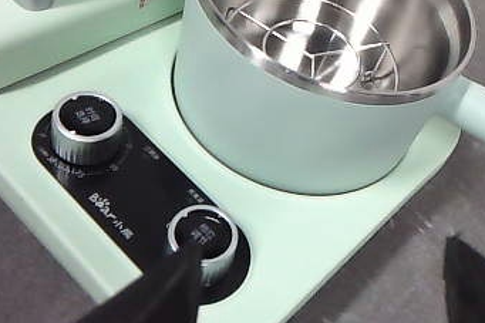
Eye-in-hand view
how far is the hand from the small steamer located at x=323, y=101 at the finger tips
Approximately 17.5 centimeters.

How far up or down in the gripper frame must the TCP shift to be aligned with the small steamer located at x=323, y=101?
3.2 centimeters down.

